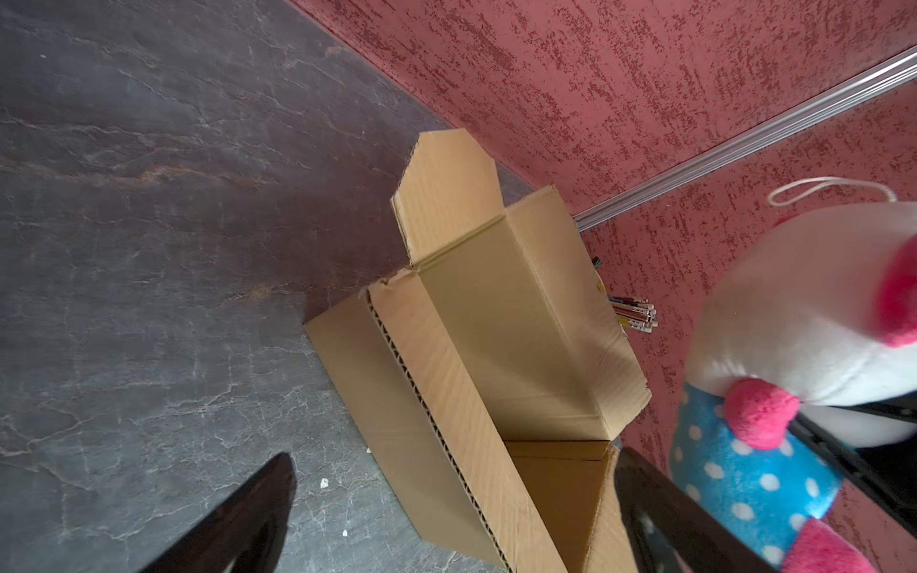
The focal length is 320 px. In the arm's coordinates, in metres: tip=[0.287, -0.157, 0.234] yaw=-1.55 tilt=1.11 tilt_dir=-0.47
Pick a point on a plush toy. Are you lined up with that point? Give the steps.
Plush toy: pixel (807, 333)
Spot straight below the gripper: (242, 460)
Gap right in the image ~ 0.139 m
Gap up in the image ~ 0.047 m
Image right, in the arm's axes = (cos(yaw), sin(yaw)) = (cos(-1.55), sin(-1.55)) = (0.021, -1.000)
Image up, in the arm's axes = (-sin(yaw), cos(yaw)) = (1.000, 0.021)
Move = gap right * image right + gap up * image up = 0.139 * (0.021, -1.000) + 0.047 * (1.000, 0.021) = (0.050, -0.138) m
Target = tip + move = (0.287, -0.157) + (0.050, -0.138) = (0.337, -0.295) m
Length of the move = sqrt(0.050**2 + (-0.138)**2) = 0.147 m
Lined up (within 0.02 m)? 0.147 >= 0.02, so no
